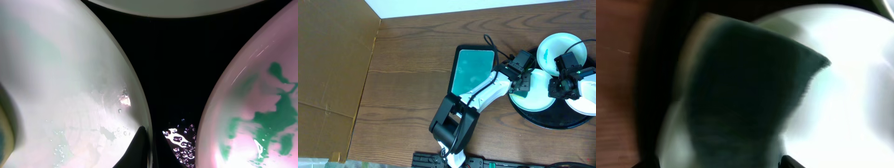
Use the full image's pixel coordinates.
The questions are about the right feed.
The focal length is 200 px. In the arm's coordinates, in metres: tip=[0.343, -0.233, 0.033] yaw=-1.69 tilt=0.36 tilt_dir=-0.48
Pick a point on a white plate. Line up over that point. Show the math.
White plate: pixel (858, 106)
Going straight down, the gripper lands at: (711, 139)
Error right in the picture: about 0.100 m
Error up in the picture: about 0.021 m
Picture right, in the arm's axes = (cos(yaw), sin(yaw)) = (cos(-1.69), sin(-1.69)) = (-0.119, -0.993)
Picture up, in the arm's axes = (-sin(yaw), cos(yaw)) = (0.993, -0.119)
Move = error right * picture right + error up * picture up = 0.100 * (-0.119, -0.993) + 0.021 * (0.993, -0.119) = (0.009, -0.102) m
Goal = tip + move = (0.343, -0.233) + (0.009, -0.102) = (0.352, -0.335) m
Length of the move = sqrt(0.009^2 + (-0.102)^2) = 0.102 m
Lined up already (within 0.02 m)? 0.102 >= 0.02, so no
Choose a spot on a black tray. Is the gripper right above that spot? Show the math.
Black tray: pixel (659, 50)
Going straight down, the gripper lands at: (711, 139)
Error right in the picture: about -0.031 m
Error up in the picture: about 0.056 m
Picture right, in the arm's axes = (cos(yaw), sin(yaw)) = (cos(-1.69), sin(-1.69)) = (-0.119, -0.993)
Picture up, in the arm's axes = (-sin(yaw), cos(yaw)) = (0.993, -0.119)
Move = error right * picture right + error up * picture up = -0.031 * (-0.119, -0.993) + 0.056 * (0.993, -0.119) = (0.059, 0.024) m
Goal = tip + move = (0.343, -0.233) + (0.059, 0.024) = (0.402, -0.209) m
Length of the move = sqrt(0.059^2 + 0.024^2) = 0.064 m
Lined up (within 0.02 m)? 0.064 >= 0.02, so no
